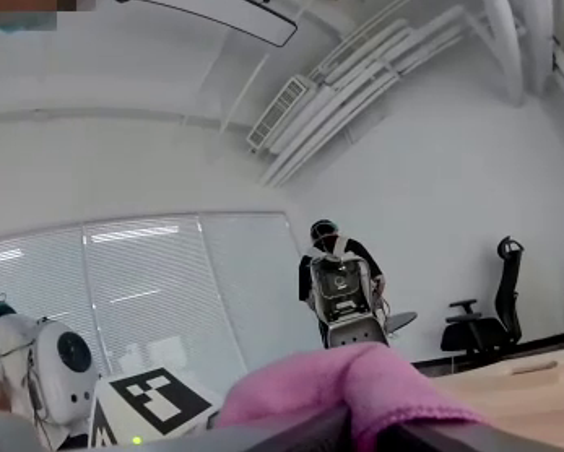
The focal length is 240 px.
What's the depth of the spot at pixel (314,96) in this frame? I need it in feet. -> The depth is 7.9 ft.
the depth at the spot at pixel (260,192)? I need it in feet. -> The depth is 10.9 ft.
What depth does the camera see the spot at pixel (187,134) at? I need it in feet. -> Depth: 10.5 ft.
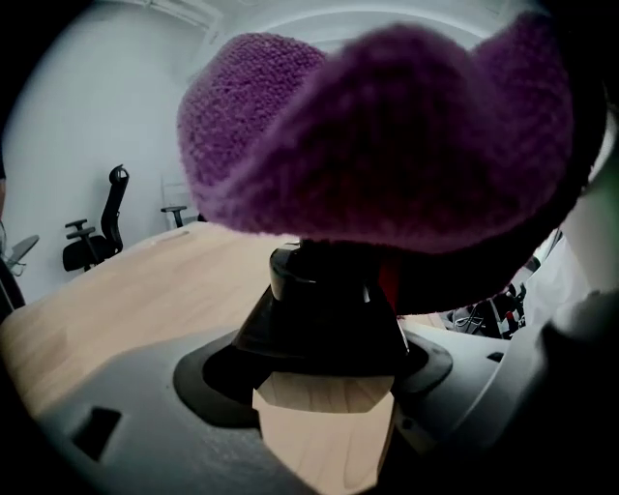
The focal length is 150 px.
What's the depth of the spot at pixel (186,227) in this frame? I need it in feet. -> The depth is 1.3 ft.
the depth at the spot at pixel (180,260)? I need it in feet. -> The depth is 0.9 ft.
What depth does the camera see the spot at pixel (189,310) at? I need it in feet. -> Depth: 0.6 ft.
